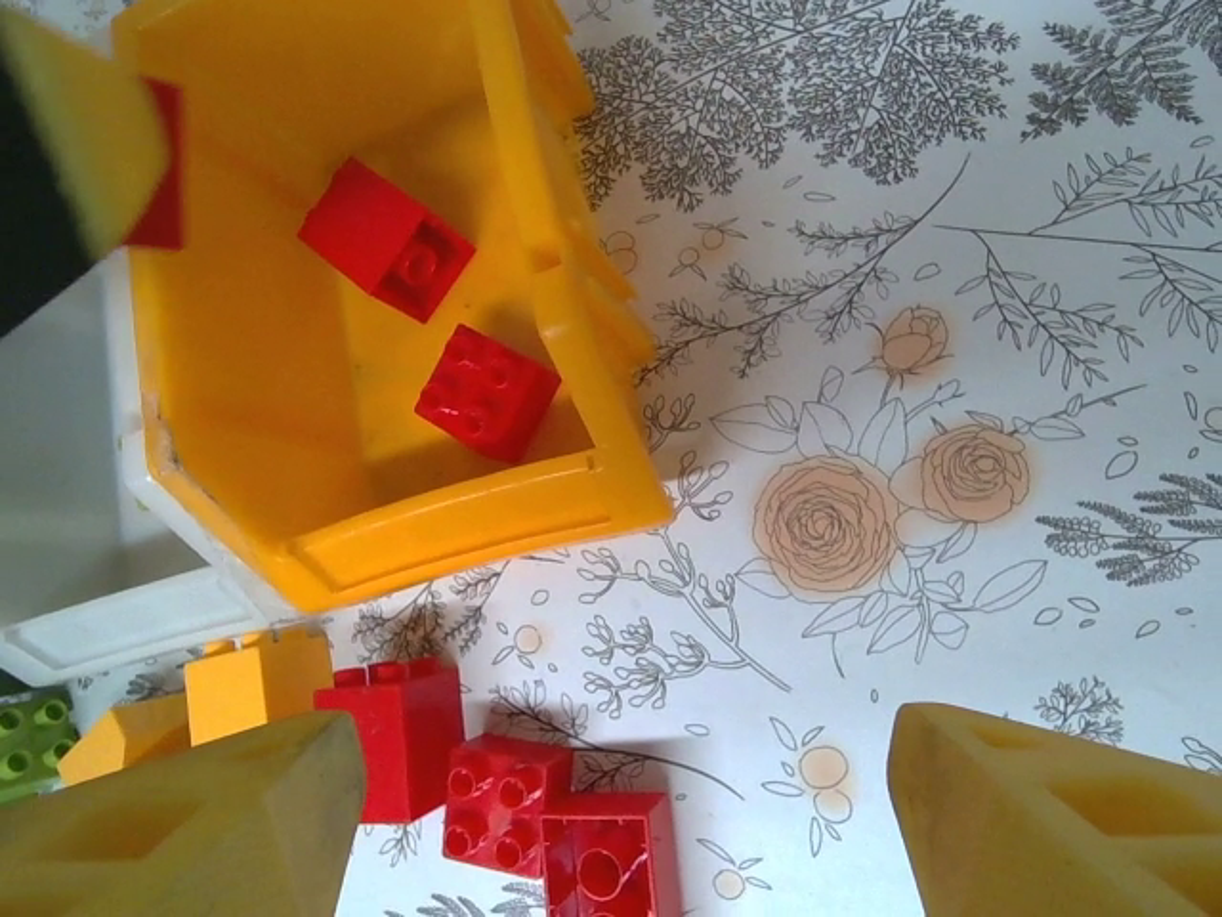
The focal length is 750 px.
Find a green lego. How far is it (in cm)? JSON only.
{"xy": [35, 721], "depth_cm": 28.3}
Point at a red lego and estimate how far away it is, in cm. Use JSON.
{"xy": [489, 392], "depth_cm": 22.3}
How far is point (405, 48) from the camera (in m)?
0.236
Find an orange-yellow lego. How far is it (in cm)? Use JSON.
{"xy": [256, 682], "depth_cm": 22.8}
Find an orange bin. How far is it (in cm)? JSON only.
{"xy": [281, 377], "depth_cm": 23.0}
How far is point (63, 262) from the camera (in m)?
0.112
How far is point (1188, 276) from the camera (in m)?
0.186
